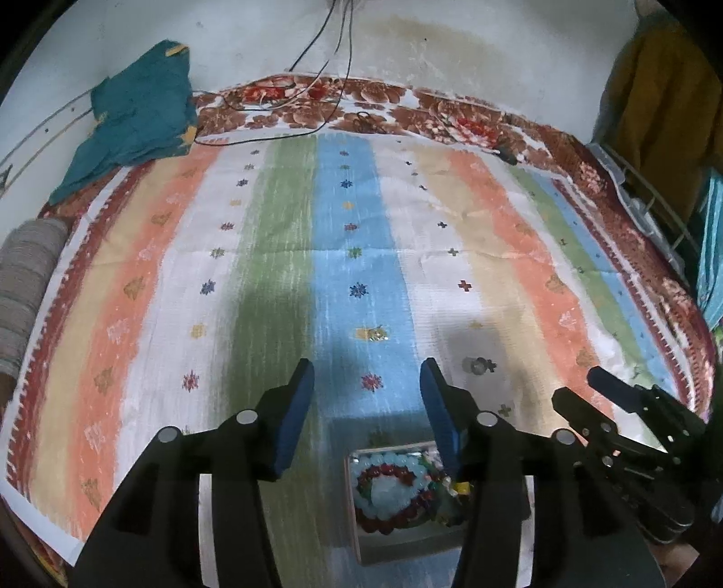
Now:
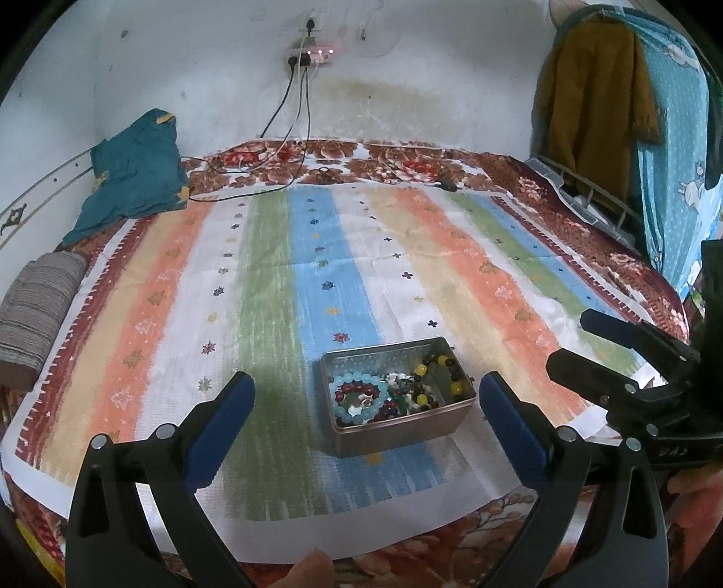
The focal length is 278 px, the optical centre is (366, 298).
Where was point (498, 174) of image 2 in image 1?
[560, 153]
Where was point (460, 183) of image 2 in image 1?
[520, 156]
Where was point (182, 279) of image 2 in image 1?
[165, 261]
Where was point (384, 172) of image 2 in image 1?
[436, 127]
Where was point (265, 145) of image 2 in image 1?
[294, 80]
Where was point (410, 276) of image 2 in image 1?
[468, 288]
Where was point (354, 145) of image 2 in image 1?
[401, 90]
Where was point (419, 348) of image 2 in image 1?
hidden
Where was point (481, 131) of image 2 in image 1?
[546, 101]
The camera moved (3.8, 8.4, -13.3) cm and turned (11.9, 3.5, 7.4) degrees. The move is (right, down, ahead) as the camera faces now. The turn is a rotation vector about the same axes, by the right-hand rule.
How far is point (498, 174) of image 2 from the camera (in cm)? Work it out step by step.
Match in image 1: (560, 153)
Lens distortion: too large to triangulate
Estimated depth ≈ 104.4 cm
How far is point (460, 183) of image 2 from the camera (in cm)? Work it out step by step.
Match in image 1: (520, 156)
Lens distortion: too large to triangulate
Estimated depth ≈ 96.4 cm
